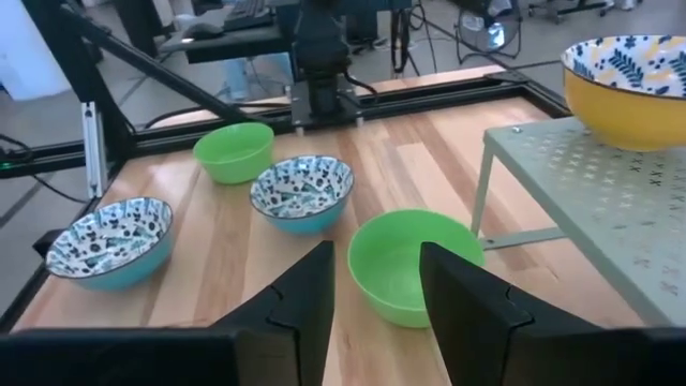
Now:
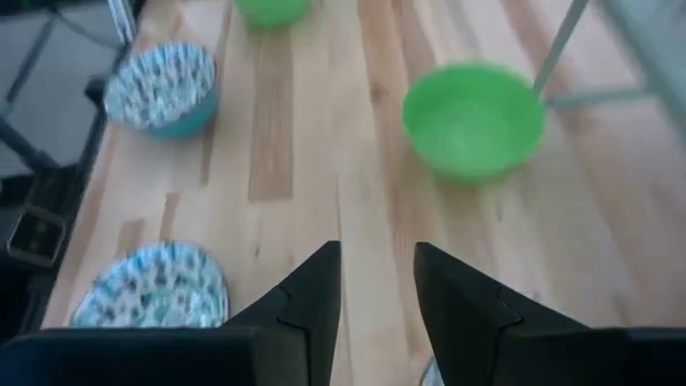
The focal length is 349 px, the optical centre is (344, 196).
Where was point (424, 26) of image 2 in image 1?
[372, 182]
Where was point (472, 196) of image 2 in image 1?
[426, 340]
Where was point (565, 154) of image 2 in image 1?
hidden
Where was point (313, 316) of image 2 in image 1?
on the gripper
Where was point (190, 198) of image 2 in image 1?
hidden
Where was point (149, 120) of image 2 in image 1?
[93, 268]
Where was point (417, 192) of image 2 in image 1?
[369, 338]
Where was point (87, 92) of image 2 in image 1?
[35, 244]
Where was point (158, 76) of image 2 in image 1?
[114, 227]
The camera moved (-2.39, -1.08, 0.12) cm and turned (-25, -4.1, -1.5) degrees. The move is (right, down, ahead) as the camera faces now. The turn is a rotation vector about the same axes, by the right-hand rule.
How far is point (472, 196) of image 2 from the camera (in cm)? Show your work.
Match in image 1: (426, 340)
Lens distortion: small
Corrected for the turn = (426, 340) rotated by (25, 4.1, 1.5) degrees = (444, 184)
Disparity in x = 444 - 472 = -28 px
Pixels from centre = 444 - 344 = 100 px
Depth = (focal length × move right - pixels from centre × move ahead) / disparity = (349 × (-2.39) - 100 × 0.12) / (-28) = (-834.11 - 12) / (-28) = -846.11 / (-28) = 30.2 cm
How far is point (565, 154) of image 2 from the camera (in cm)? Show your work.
Match in image 1: hidden, so can't triangulate
Depth ≈ 31.7 cm
